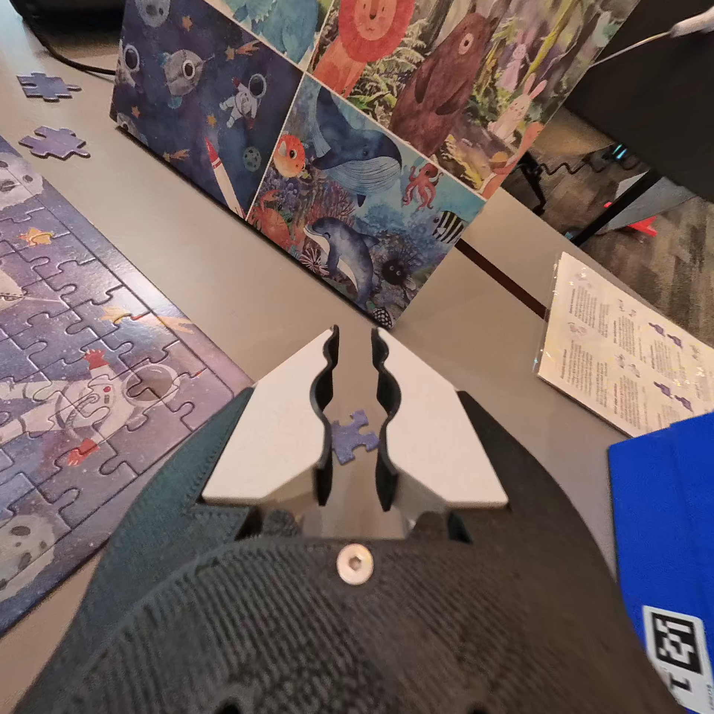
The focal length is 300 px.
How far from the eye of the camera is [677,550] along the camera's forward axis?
18.5 centimetres

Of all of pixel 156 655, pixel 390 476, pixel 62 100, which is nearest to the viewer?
pixel 156 655

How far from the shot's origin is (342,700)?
0.037 meters

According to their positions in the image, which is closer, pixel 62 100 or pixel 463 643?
pixel 463 643

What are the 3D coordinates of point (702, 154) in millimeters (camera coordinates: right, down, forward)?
(203, -119, 176)

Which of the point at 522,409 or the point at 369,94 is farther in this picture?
the point at 522,409

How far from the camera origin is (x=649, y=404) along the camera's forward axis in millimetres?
301

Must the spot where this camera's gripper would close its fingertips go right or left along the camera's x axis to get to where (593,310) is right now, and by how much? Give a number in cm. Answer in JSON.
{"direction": "right", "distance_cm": 27.6}

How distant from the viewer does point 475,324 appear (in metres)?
0.283

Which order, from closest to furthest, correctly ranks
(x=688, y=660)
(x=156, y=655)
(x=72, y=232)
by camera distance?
(x=156, y=655) → (x=688, y=660) → (x=72, y=232)

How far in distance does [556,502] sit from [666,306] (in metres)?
2.532

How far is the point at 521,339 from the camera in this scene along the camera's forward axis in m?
0.293

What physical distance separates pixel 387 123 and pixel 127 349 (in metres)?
0.222

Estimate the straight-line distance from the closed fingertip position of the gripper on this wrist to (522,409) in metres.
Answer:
0.182

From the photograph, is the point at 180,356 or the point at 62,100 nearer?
the point at 180,356

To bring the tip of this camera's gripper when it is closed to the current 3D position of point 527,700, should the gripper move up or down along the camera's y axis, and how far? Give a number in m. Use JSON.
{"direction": "down", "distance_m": 0.057}

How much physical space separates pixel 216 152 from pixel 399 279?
180mm

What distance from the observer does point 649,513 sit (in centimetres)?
20.8

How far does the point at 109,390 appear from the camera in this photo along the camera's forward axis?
6.67 inches

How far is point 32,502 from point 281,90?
0.287 metres

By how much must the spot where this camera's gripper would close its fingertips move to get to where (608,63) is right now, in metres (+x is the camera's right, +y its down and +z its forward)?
(0.145, -0.154, 0.020)

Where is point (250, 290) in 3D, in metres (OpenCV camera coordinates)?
(-0.081, -0.051, 0.227)

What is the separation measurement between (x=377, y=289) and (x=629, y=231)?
2855mm

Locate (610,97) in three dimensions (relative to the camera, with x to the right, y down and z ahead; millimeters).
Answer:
(151, -154, 178)

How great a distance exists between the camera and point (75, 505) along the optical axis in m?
0.144

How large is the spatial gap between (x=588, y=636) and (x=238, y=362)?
196mm

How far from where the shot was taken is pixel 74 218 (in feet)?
0.689
